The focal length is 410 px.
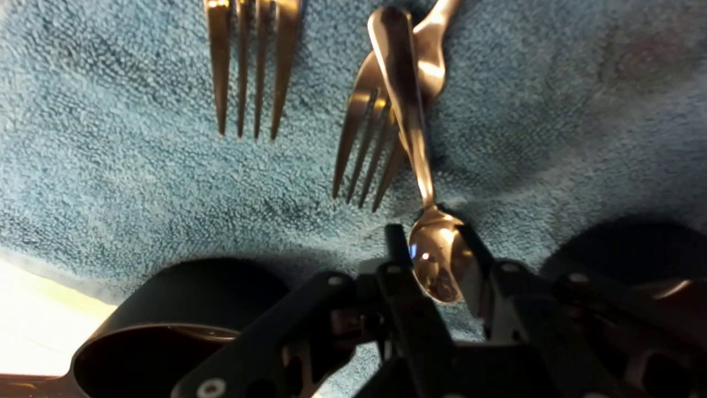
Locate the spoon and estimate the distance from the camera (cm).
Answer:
(419,154), 15.0 cm

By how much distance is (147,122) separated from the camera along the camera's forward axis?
14.8 centimetres

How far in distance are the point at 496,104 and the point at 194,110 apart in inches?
4.26

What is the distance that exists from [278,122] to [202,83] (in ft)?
0.093

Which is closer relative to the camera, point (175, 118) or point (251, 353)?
point (251, 353)

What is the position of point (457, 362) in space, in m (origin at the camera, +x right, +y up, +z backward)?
(0.020, -0.032, -0.080)

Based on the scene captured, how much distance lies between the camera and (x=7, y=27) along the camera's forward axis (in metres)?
0.129

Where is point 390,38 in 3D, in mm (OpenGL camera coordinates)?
(11, 51, -127)

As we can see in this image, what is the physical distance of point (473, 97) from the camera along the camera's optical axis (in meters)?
0.145

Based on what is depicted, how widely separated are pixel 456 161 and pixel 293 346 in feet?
0.322

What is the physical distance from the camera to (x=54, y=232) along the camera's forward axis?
18.0 cm

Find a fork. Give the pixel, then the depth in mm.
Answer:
(369, 88), 139 mm

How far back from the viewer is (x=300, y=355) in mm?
98

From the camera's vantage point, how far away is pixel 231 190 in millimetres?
167

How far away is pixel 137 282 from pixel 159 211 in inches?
2.00

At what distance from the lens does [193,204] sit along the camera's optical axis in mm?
171

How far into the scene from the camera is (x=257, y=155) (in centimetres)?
15.7

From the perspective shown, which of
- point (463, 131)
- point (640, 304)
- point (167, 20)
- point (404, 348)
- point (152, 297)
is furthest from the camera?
point (152, 297)

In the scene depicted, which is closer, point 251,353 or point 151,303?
point 251,353

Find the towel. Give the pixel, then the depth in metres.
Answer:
(137, 182), 0.164 metres
